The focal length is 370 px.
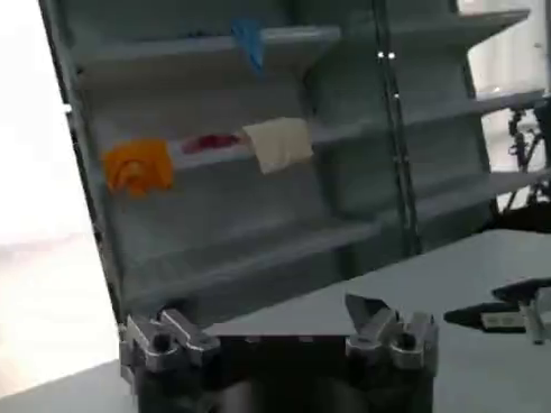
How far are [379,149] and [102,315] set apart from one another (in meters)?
1.436

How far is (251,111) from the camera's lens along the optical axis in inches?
62.06

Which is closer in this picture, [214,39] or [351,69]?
[214,39]

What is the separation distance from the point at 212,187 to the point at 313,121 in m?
0.549

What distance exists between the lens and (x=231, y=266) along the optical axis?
3.775ft

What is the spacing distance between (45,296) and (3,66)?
92.9 cm

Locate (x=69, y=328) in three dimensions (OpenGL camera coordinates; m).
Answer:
(-0.873, -0.514, -1.491)

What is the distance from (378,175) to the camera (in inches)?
68.71

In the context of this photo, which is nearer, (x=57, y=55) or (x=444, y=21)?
(x=57, y=55)

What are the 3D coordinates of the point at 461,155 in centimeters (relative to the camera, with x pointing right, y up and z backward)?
(96.3, 26.5, -199.0)

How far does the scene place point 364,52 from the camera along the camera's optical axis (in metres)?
1.588

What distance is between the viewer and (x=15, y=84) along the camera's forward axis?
1.381 meters

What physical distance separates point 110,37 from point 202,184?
66.4 centimetres

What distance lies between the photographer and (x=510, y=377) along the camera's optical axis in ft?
1.163

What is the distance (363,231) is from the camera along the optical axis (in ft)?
4.360

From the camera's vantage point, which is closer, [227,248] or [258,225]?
[227,248]

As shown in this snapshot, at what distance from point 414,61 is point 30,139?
1.763 m

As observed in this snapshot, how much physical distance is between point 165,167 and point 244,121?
60.2 cm

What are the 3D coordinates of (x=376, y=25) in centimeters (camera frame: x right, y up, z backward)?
(32.3, 58.4, -122.1)

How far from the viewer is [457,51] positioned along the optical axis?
195.0 centimetres

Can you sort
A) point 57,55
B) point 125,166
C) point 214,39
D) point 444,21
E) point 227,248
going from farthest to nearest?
point 444,21 > point 227,248 > point 214,39 > point 125,166 > point 57,55

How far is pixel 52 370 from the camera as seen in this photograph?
1.481 m

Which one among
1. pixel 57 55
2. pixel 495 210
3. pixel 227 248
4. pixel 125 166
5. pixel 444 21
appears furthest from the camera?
pixel 495 210
